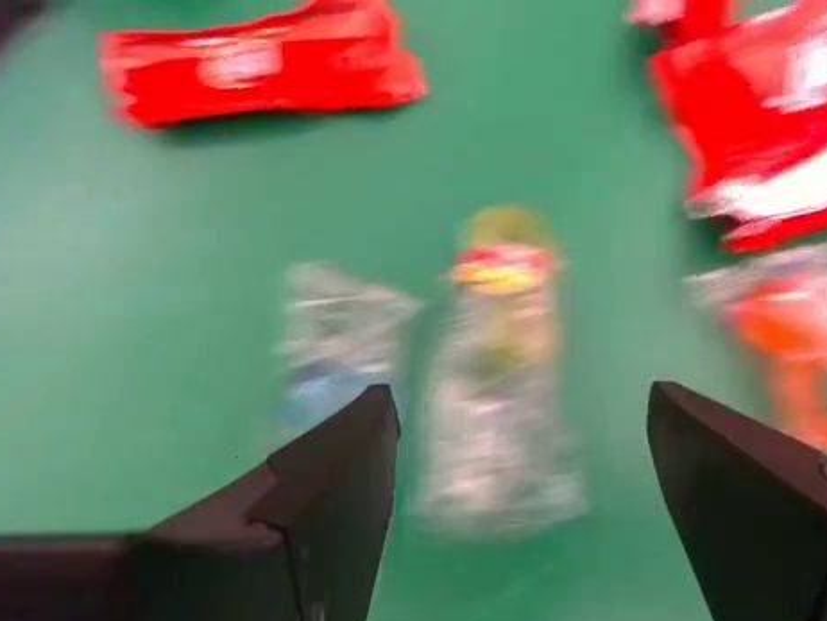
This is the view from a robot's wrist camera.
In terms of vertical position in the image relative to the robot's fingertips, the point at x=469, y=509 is further down.
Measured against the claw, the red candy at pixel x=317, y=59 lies left.
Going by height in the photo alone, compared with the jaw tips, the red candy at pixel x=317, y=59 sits higher.
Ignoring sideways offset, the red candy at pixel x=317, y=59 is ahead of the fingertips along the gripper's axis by 8.7 centimeters.
